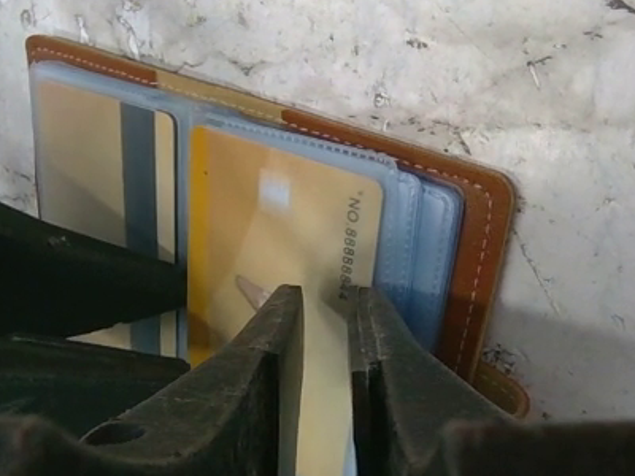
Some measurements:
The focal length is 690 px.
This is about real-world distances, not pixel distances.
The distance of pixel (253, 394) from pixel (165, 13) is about 4.8 inches.
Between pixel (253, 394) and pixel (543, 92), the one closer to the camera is pixel (253, 394).
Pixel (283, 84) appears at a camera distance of 6.3 inches.
